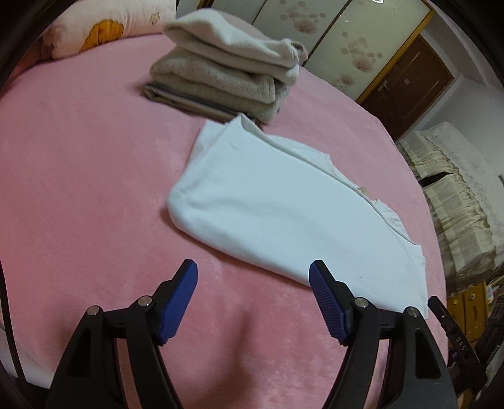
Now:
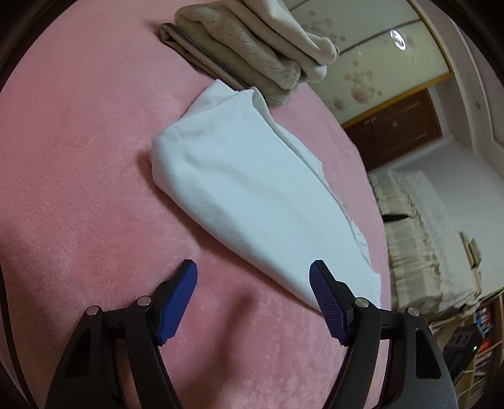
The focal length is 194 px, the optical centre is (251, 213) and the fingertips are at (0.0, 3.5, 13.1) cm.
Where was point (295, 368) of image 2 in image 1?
[317, 350]
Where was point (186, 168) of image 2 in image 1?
[193, 212]
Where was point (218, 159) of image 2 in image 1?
[217, 196]
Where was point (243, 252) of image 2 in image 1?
[254, 261]
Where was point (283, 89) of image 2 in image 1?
[267, 104]
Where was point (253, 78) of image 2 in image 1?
[238, 103]
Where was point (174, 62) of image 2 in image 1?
[167, 117]
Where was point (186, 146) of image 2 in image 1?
[188, 197]
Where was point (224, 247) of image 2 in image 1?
[237, 259]
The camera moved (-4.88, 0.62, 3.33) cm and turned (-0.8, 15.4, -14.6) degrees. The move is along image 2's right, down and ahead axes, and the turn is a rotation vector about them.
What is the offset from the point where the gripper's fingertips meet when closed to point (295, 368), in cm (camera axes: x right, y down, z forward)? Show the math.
In image 1: (317, 350)
Lens distortion: noticeable, but triangulation still works here
Without the rotation = (317, 350) rotated by (0.8, -15.4, 14.6) degrees = (228, 347)
Disparity in x = 228 - 295 = -67 px
Pixels from centre = 228 - 251 = -23 px
Depth = (focal length * move right - pixels from centre * move ahead) / disparity = (194 * (-4.88) - (-23) * 3.33) / (-67) = (-946.72 - (-76.59)) / (-67) = -870.13 / (-67) = 13.0 cm
Right of the camera ~ 4.0 cm
Down from the camera ~ 14.0 cm
Offset = (right, down, depth) - fingertips = (4.0, 14.0, 13.0) - (0.0, 3.5, 13.1) = (4.0, 10.5, -0.1) cm
Between the fingers? no
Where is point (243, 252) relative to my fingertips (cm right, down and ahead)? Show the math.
In image 1: (254, 261)
Lens distortion: small
Without the rotation = (254, 261) rotated by (0.8, -15.4, 14.6) degrees = (189, 252)
Disparity in x = 189 - 243 = -54 px
Pixels from centre = 189 - 251 = -62 px
Depth = (focal length * move right - pixels from centre * move ahead) / disparity = (194 * (-4.88) - (-62) * 3.33) / (-54) = (-946.72 - (-206.46)) / (-54) = -740.26 / (-54) = 13.7 cm
Right of the camera = (x - centre x) * depth / focal length = (243 - 251) * 13.7 / 194 = -0.6 cm
Down from the camera = (y - centre y) * depth / focal length = (252 - 213) * 13.7 / 194 = 2.8 cm
Offset = (right, down, depth) - fingertips = (-0.6, 2.8, 13.7) - (0.0, 3.5, 13.1) = (-0.6, -0.7, 0.6) cm
Between the fingers? maybe
